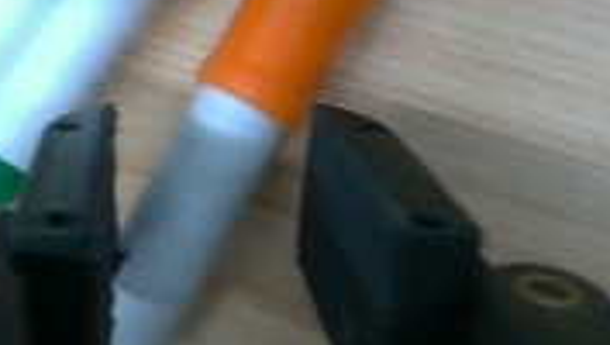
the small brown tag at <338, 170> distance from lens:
Not in the image
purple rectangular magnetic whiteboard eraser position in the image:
Purple rectangular magnetic whiteboard eraser not visible
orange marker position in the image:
<270, 53>
